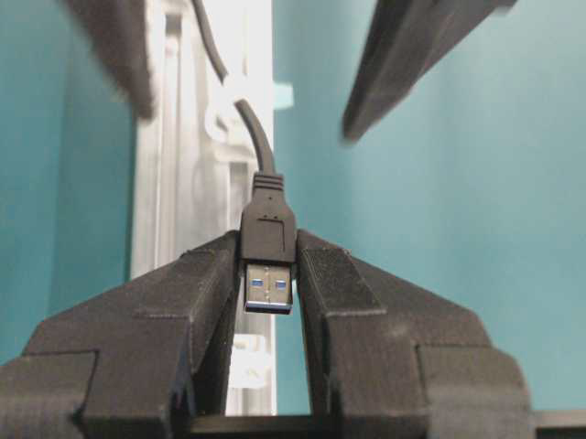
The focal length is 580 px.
Question: What's the depth to the spot at (371, 203)?
Answer: 10.8 inches

Question: How far is the aluminium rail at pixel (175, 183) from me, looking through this camera?
Answer: 10.0 inches

Question: Please tell me the depth of the spot at (423, 280) as seen from the camera.
Answer: 10.4 inches

Question: Please report the distance between the lens and the spot at (120, 114).
Answer: 11.2 inches

Question: In this picture, how far from the camera is the spot at (20, 220)?
Answer: 10.6 inches

